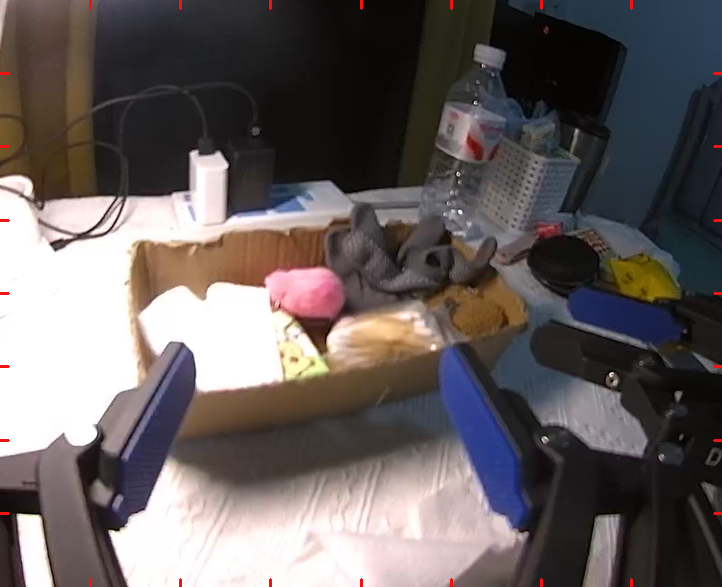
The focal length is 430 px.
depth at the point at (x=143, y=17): 53 centimeters
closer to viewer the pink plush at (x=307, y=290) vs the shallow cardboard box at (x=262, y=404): The shallow cardboard box
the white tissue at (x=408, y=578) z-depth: 17 centimeters
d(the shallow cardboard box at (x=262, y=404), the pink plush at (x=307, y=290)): 9 centimeters
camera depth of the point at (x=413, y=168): 108 centimeters
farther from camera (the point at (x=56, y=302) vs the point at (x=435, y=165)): The point at (x=435, y=165)
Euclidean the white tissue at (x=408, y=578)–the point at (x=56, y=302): 31 centimeters
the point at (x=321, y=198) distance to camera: 46 centimeters
